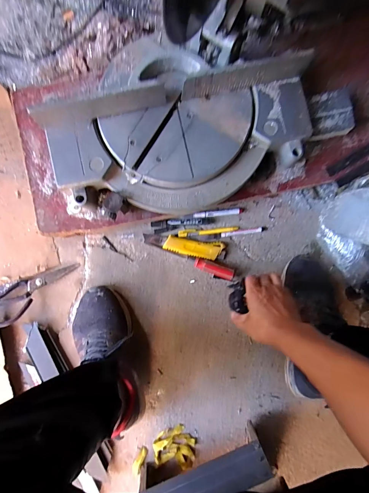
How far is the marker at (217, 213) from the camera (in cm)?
65.2
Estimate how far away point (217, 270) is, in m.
0.632
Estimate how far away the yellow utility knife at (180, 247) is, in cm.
64.4
